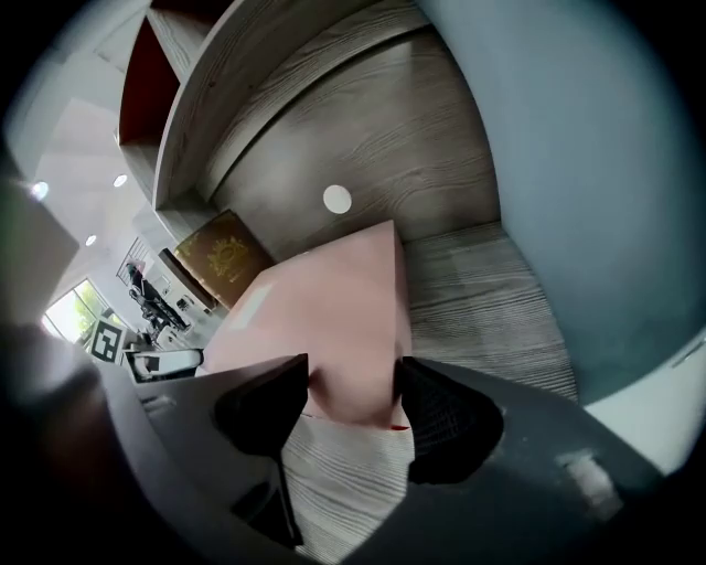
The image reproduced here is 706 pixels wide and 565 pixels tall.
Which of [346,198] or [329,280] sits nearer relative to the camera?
[329,280]

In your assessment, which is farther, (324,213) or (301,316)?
(324,213)

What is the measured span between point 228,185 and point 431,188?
0.40 m

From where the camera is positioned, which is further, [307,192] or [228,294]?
[228,294]

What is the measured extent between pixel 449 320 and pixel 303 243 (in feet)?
1.03

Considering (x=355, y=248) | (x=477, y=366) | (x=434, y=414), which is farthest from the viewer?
(x=355, y=248)

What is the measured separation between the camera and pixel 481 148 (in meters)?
0.15

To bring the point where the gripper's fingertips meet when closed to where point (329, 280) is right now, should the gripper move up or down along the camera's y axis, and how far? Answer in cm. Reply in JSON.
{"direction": "up", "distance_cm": 4.9}

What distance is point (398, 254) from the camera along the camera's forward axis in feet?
0.51

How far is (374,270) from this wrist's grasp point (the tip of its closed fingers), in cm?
6.9

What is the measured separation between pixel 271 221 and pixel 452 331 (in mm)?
374

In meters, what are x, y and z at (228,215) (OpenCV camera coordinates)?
(-0.292, -0.143, 0.326)

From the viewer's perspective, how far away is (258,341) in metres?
0.14

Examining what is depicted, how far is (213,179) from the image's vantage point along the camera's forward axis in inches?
10.64

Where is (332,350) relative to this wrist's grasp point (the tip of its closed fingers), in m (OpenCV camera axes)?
(-0.007, -0.003, 0.000)

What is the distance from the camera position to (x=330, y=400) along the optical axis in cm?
8.6

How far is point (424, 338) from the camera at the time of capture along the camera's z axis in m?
0.14

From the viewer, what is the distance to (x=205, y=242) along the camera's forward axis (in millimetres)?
281

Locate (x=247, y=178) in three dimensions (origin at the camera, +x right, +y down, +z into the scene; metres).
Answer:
(-0.209, -0.195, 0.269)

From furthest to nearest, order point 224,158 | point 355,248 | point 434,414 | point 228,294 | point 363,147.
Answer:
1. point 228,294
2. point 224,158
3. point 363,147
4. point 355,248
5. point 434,414

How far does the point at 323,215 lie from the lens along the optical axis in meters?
0.29

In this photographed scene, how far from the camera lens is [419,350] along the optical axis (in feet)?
0.46

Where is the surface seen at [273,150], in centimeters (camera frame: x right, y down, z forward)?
(-13.5, -21.2, 22.5)

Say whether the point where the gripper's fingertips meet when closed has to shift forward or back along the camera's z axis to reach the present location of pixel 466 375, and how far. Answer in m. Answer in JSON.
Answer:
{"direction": "back", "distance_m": 0.051}

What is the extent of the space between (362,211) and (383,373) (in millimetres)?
247

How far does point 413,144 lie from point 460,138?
0.204ft

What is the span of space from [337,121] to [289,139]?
8.3cm
